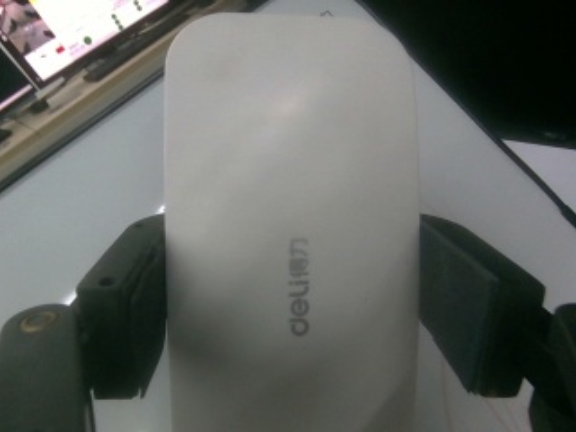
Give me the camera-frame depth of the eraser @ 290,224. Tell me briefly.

0.089 m, roughly.

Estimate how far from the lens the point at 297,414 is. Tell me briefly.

The point at 297,414 sits about 0.087 m away.

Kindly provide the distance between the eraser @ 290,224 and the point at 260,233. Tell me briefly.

About 0.007 m apart.

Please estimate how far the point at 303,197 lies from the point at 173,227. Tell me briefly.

They're about 0.030 m apart.

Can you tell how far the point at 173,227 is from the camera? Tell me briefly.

Looks like 0.086 m.

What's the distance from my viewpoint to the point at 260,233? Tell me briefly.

Estimated at 0.088 m.

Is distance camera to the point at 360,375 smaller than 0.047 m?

No.

